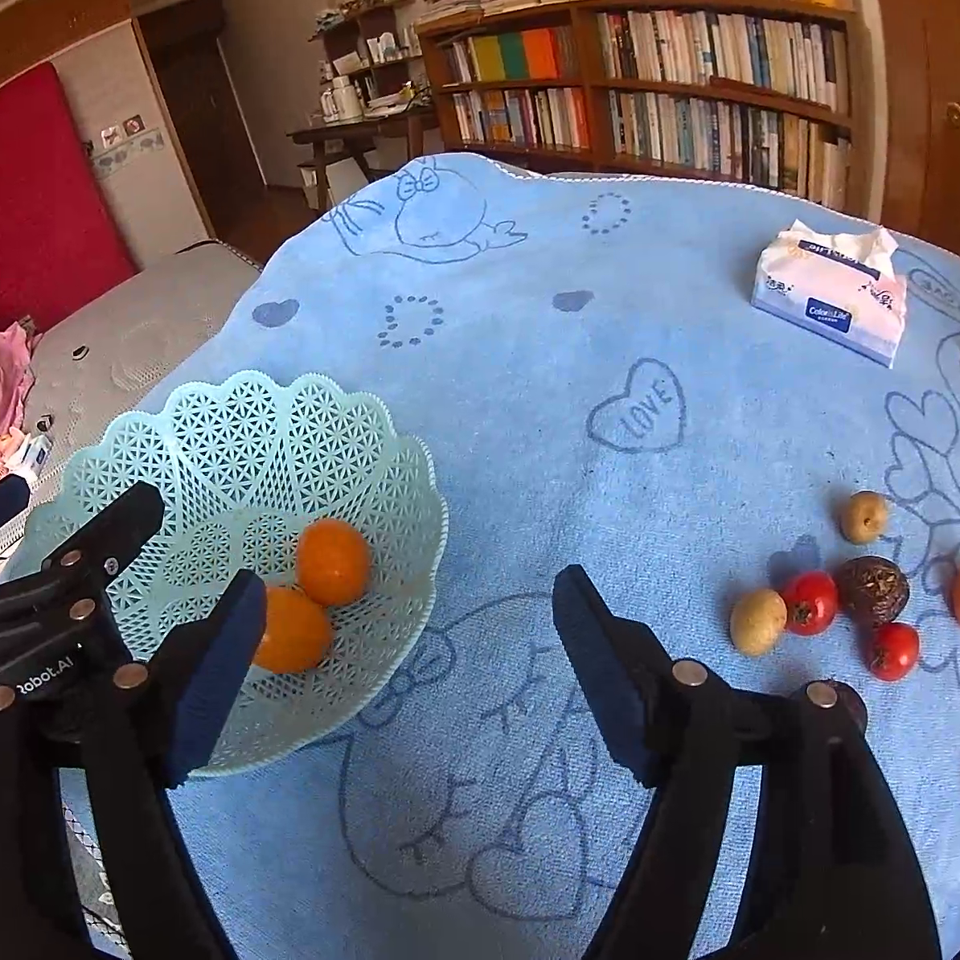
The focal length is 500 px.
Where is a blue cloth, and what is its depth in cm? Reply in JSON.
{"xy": [608, 410], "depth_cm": 27.1}
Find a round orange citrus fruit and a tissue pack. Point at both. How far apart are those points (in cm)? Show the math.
Round orange citrus fruit: pixel (331, 547), depth ~ 21.4 cm
Tissue pack: pixel (809, 290), depth ~ 25.5 cm
Gap across the image ~ 35.5 cm
Depth gap = 25.5 - 21.4 = 4.1 cm
Total distance = sqrt(gap across the image**2 + depth gap**2) = sqrt(35.5**2 + 4.1**2) = 35.7 cm
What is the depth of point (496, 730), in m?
0.168
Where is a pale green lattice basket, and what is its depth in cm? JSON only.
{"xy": [246, 461], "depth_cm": 28.1}
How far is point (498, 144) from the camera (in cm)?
164.2
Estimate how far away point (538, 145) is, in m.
1.507
